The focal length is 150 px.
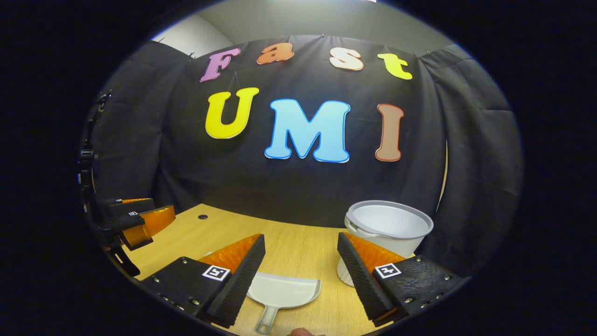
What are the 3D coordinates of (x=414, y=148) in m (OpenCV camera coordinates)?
(0.512, -0.116, 0.511)

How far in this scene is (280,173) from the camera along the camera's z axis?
0.59 m

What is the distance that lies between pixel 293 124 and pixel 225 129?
0.30 m

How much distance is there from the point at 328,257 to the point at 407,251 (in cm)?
32.3

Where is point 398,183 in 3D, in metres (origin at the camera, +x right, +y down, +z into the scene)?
(0.422, 0.056, 0.539)

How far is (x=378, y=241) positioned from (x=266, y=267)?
14.31 inches

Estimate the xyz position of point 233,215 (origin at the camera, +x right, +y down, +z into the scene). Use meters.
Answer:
(-0.358, 0.272, 0.722)

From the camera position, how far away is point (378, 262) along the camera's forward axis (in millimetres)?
82

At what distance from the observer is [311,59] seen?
0.52 meters

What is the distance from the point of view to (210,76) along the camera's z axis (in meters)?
0.54

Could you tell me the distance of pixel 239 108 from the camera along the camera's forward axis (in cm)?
55.5

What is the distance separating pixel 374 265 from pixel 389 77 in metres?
0.84

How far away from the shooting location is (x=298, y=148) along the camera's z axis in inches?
21.90

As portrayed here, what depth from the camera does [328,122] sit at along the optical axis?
0.53 meters

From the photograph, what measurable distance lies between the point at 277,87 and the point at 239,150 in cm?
34.7

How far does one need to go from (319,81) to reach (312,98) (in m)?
0.11

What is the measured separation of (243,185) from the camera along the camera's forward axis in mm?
617

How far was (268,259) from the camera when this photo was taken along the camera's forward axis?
0.43m
